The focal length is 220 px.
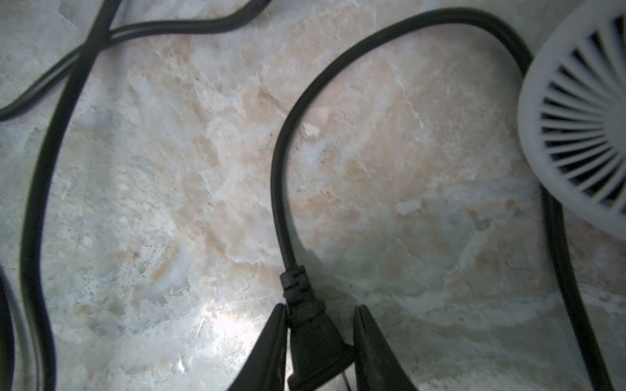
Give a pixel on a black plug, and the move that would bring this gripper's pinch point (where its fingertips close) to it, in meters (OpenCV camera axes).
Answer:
(312, 332), offset (-0.003, -0.002, -0.013)

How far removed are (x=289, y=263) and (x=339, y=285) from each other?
0.02m

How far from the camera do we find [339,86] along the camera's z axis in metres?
0.10

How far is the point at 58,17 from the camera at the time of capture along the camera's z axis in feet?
0.36

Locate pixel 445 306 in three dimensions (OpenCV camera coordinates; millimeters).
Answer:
(54, 45, 94)

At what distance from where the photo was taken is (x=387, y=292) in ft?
0.32

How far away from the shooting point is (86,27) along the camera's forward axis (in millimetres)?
110

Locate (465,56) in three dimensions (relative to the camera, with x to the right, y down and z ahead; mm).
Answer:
(63, -55, 94)

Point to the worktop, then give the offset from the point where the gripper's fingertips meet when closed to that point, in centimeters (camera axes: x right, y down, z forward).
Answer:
(168,170), offset (-7.2, -6.1, 1.0)

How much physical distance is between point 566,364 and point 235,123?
6.73 inches

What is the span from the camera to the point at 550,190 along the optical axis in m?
0.08

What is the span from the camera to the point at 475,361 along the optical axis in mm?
93

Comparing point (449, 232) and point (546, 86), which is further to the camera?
point (449, 232)

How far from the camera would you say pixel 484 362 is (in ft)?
0.30

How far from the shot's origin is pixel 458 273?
9.4 centimetres

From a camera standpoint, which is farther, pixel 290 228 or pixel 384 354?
pixel 290 228

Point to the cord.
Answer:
(280,170)

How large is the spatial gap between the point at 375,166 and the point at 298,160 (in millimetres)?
35

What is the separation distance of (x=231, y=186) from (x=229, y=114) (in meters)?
0.03
